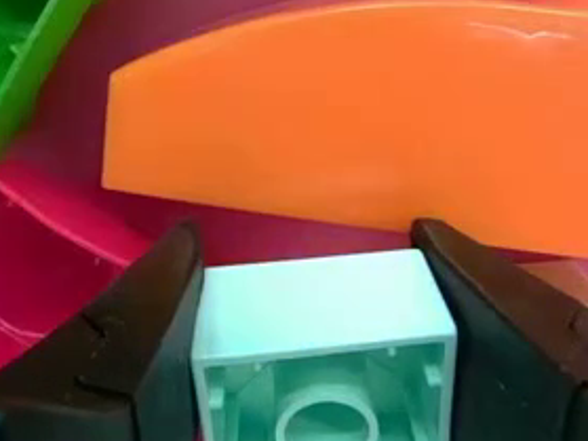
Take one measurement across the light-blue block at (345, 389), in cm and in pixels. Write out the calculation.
Real span ≈ 3.1 cm
Opposite edges: (197, 392), (452, 387)
Span in pixels = √((452 − 197)² + (392 − 387)²) = 255 px
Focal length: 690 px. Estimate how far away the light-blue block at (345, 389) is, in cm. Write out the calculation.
Depth = focal length × real span ÷ span in pixels = 690 × 3.1 ÷ 255 = 8.4 cm
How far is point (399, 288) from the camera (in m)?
0.089
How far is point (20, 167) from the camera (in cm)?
13.7
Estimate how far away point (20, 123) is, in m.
0.134
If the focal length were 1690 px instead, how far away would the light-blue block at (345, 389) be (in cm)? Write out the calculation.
Depth = focal length × real span ÷ span in pixels = 1690 × 3.1 ÷ 255 = 20.5 cm
